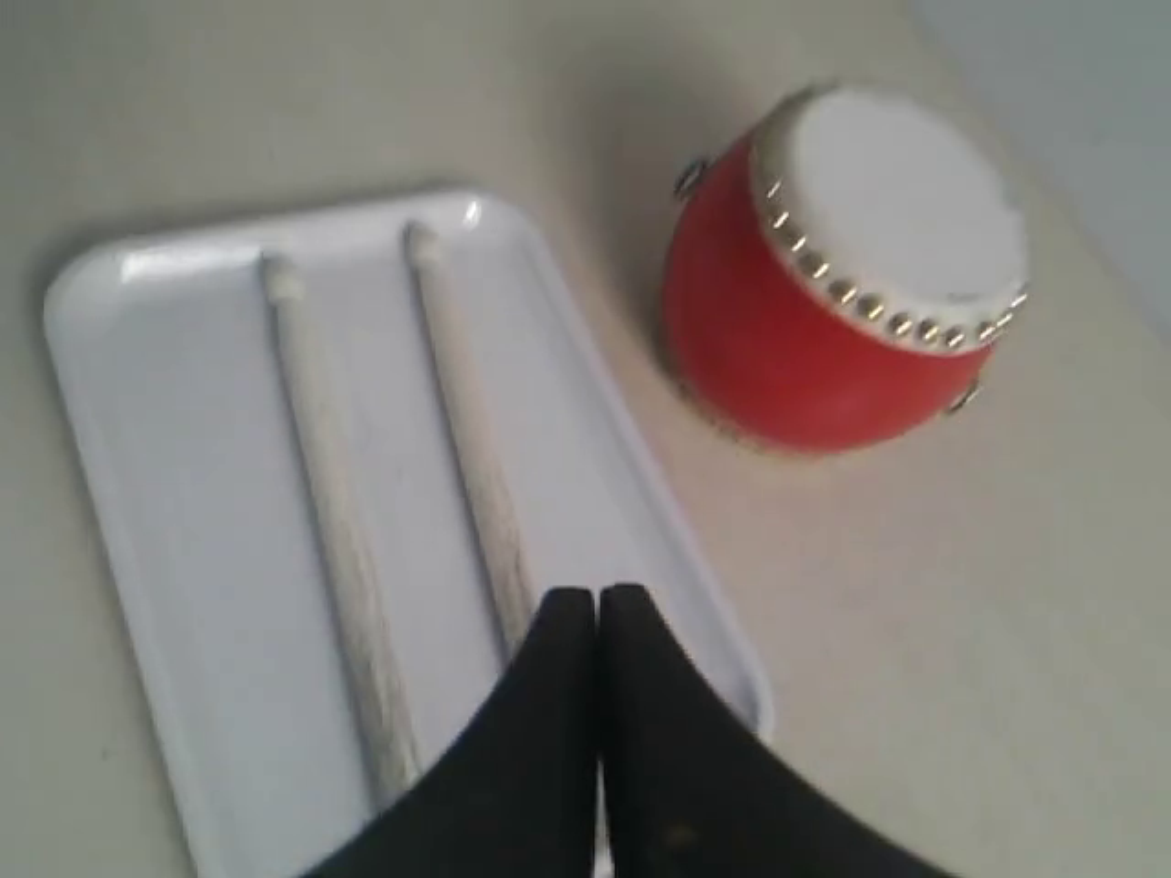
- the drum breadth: 13.2 cm
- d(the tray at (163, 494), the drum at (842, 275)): 24.0 cm
